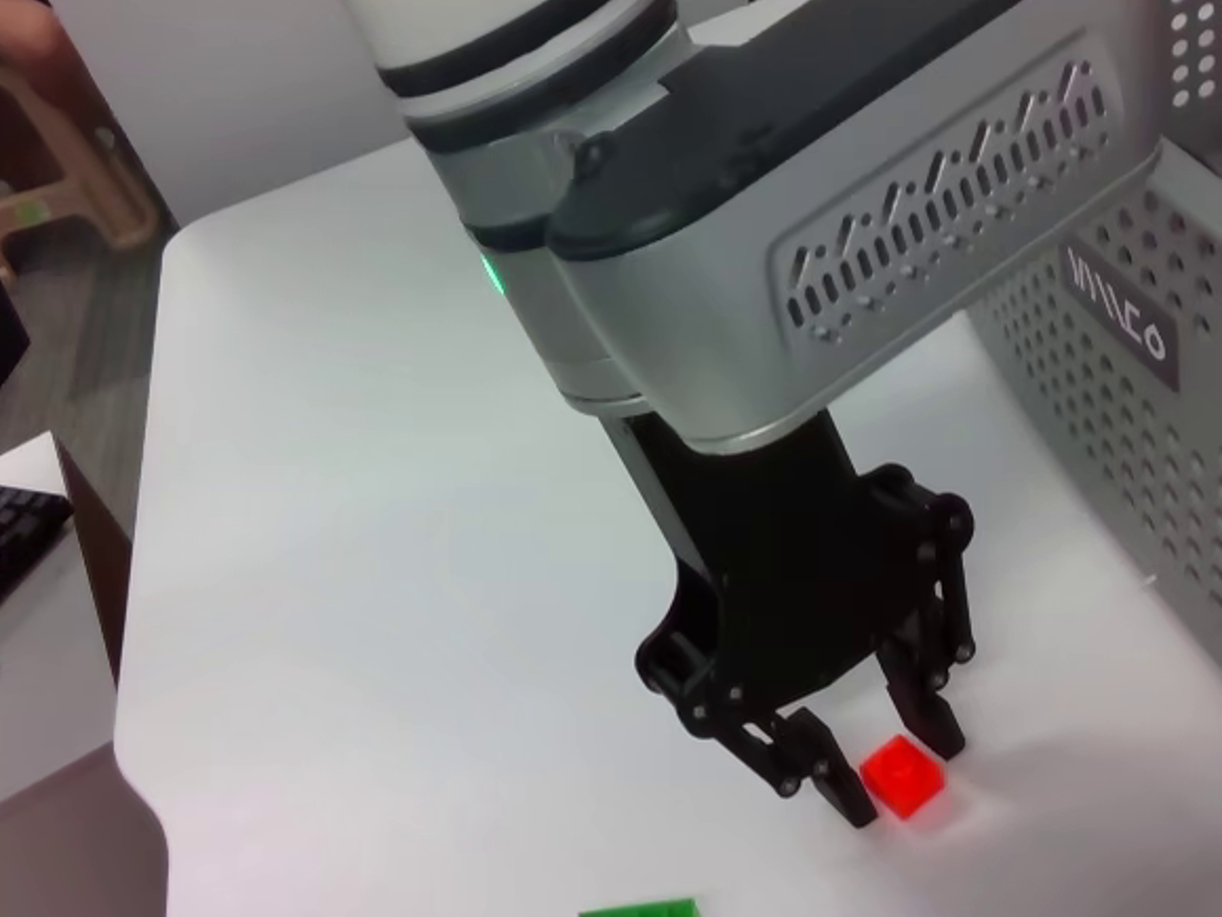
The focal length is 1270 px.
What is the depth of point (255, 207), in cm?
75.4
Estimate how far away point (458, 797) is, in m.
0.398
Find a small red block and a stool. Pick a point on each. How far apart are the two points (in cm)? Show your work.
Small red block: pixel (900, 774), depth ≈ 34.7 cm
Stool: pixel (100, 190), depth ≈ 247.4 cm
Difference across the image ≈ 111.3 cm
Depth difference = 247.4 - 34.7 = 212.7 cm
Total distance = √(difference across the image² + depth difference²) = √(111.3² + 212.7²) = 240.1 cm
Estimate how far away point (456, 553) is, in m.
0.481
